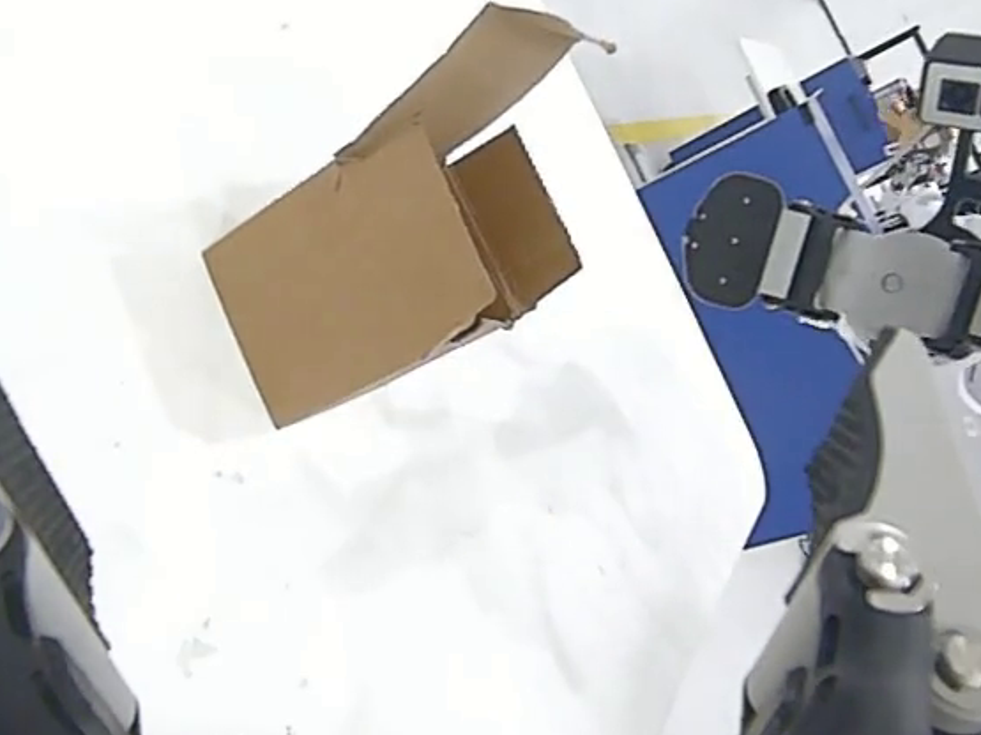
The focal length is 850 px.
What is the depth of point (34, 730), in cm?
6.6
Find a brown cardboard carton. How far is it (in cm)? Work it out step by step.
Pixel: (403, 246)
Edges: (357, 140), (513, 320)
Apparent span = √((513 − 357)² + (320 − 140)²) = 238 px
Physical span ≈ 9.1 cm
Depth = focal length × physical span / apparent span = 850 × 9.1 / 238 = 32.5 cm
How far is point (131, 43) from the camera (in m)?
0.365
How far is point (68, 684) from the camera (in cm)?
7.2
